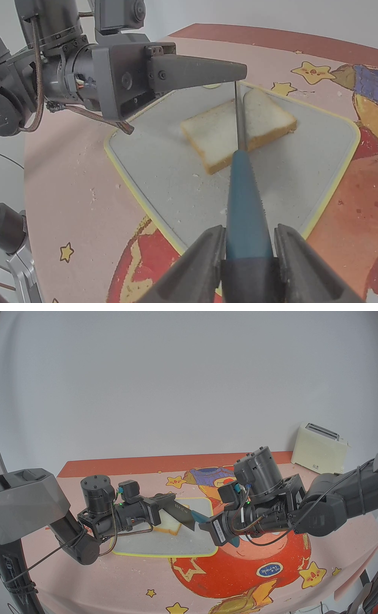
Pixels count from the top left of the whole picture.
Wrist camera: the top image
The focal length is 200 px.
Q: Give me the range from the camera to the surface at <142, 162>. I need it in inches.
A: Roughly 8.6in from the viewpoint.
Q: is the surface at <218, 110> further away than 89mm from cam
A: Yes
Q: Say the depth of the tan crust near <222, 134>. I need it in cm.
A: I'd estimate 18.7cm.
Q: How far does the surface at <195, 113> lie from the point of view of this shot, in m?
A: It's 0.244m away.
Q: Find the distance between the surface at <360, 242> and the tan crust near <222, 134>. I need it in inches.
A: Looks like 5.9in.
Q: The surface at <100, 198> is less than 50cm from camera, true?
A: Yes
